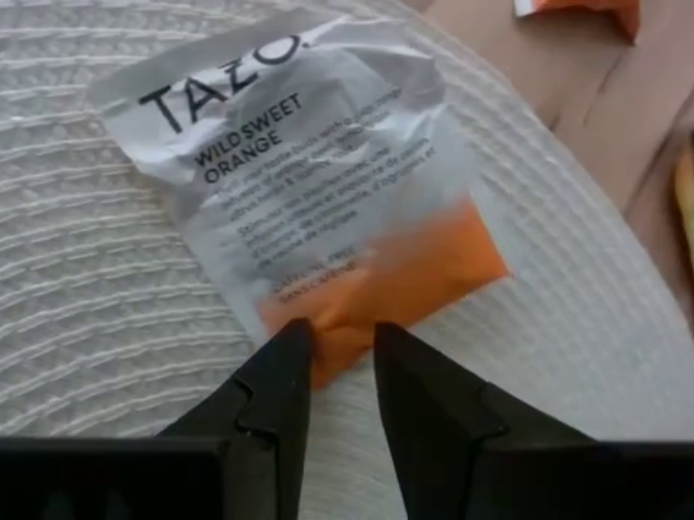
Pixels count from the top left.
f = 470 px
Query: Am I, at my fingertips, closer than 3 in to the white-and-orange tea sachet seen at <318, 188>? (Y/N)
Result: Y
